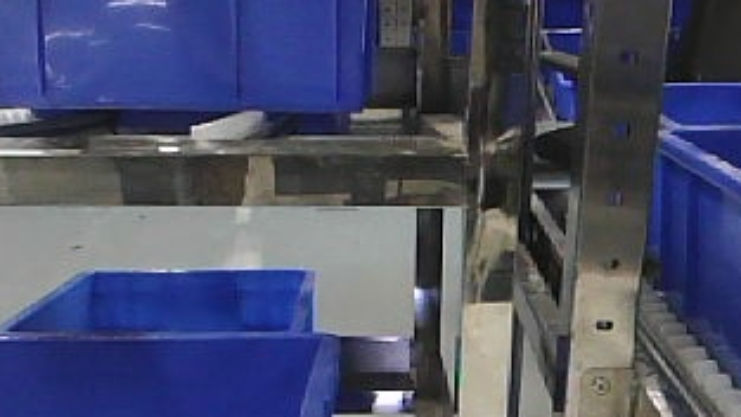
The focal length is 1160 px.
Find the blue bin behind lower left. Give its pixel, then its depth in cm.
(155, 299), 161.2 cm
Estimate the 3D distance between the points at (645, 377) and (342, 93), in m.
0.47
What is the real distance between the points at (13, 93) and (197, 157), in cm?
47.5
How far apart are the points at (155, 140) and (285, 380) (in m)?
0.44
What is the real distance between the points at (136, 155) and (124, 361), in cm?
44.3
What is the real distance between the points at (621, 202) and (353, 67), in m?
0.45
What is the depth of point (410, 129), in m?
1.48
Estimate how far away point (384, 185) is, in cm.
78.6
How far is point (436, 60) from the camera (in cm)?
144.8
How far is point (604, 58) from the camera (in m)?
0.77
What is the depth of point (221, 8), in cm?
114.1
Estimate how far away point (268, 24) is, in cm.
115.2
